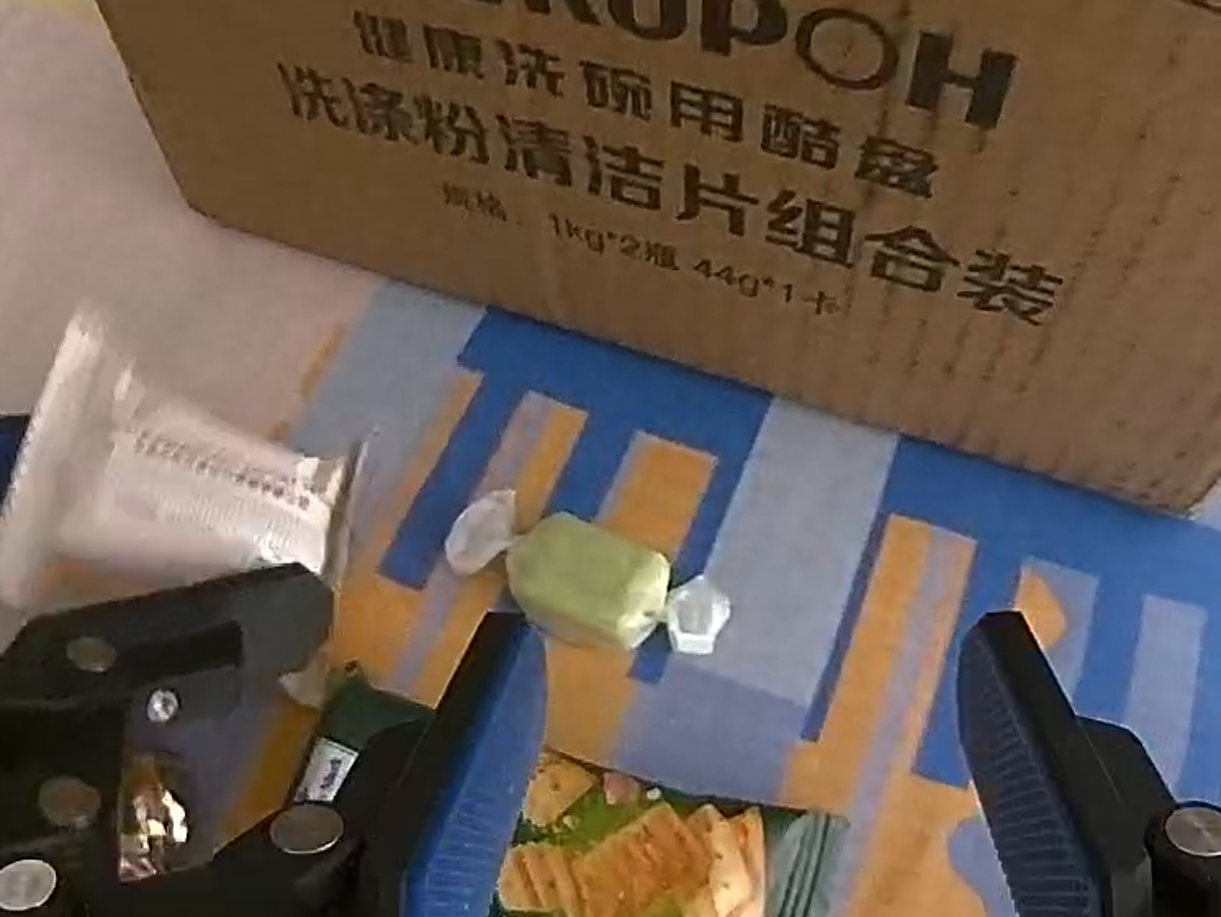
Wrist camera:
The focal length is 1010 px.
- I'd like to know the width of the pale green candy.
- Roughly 2.0 cm.
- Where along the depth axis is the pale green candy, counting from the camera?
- Roughly 16.0 cm.
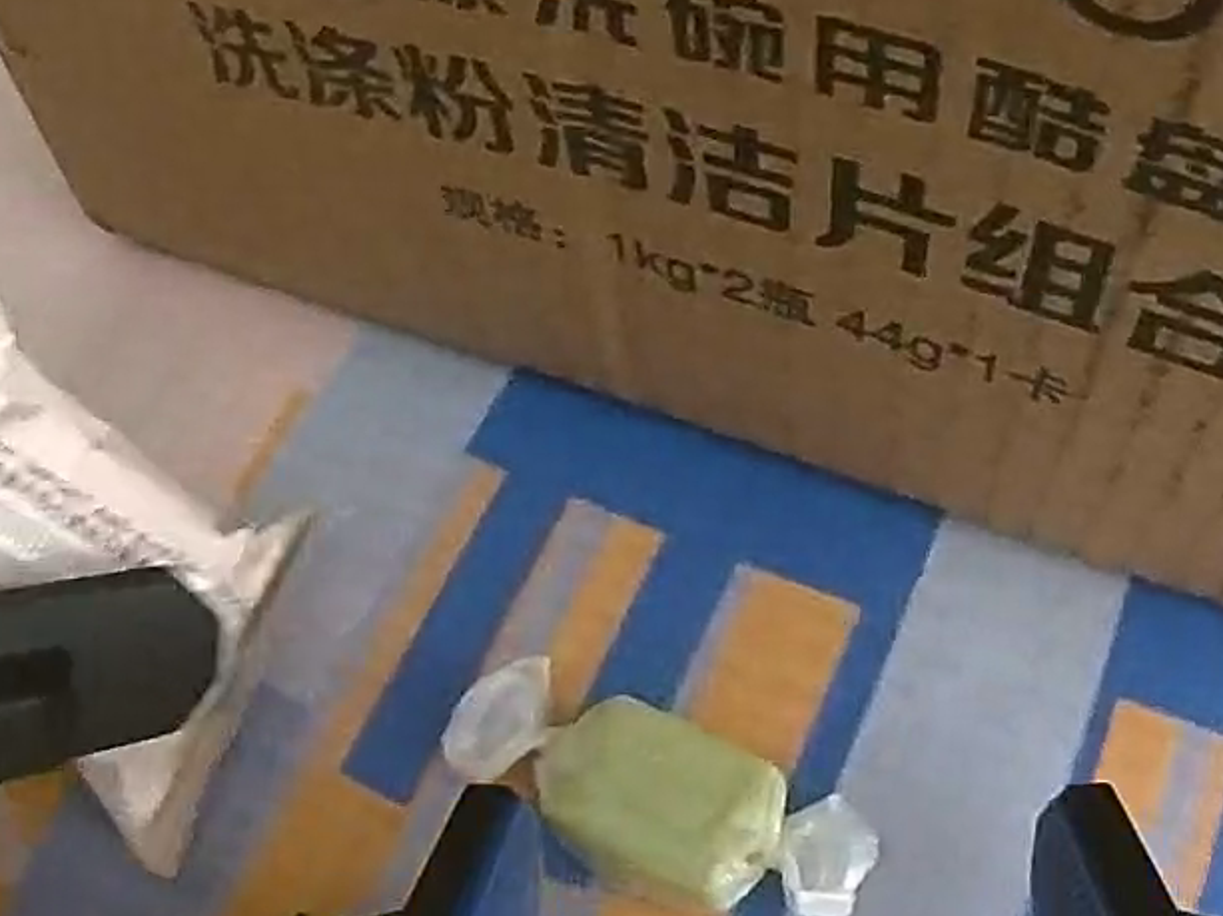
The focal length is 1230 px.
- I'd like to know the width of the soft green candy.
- Roughly 1.9 cm.
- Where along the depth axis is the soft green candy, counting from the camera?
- Roughly 12.6 cm.
